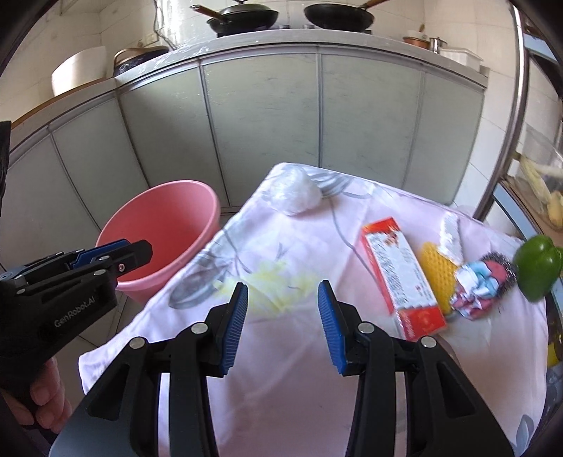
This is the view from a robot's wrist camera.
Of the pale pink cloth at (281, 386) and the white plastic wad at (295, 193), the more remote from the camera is the white plastic wad.
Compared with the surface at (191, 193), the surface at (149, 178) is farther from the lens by forty-eight centimetres.
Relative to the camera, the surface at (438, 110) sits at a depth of fifty-nine centimetres.
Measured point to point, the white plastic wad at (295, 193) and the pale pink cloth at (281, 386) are twenty centimetres apart.
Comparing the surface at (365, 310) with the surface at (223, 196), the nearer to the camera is the surface at (365, 310).
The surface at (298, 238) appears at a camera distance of twenty-six centimetres.
